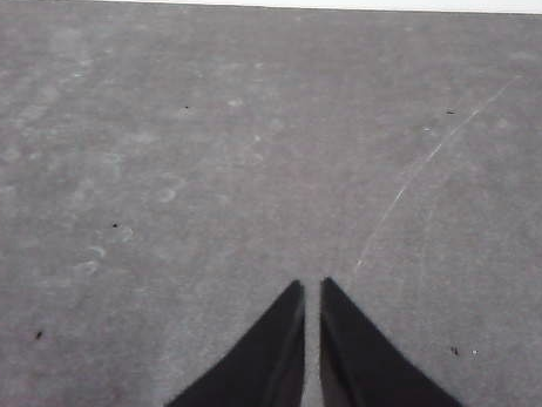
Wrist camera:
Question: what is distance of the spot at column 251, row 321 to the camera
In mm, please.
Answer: 269 mm

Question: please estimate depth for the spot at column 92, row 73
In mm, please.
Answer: 507 mm

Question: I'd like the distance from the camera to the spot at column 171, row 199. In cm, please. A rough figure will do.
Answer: 35 cm

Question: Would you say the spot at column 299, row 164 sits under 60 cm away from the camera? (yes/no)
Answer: Yes

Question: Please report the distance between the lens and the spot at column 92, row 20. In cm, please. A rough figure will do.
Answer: 62 cm

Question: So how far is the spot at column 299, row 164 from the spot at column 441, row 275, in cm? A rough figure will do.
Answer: 14 cm

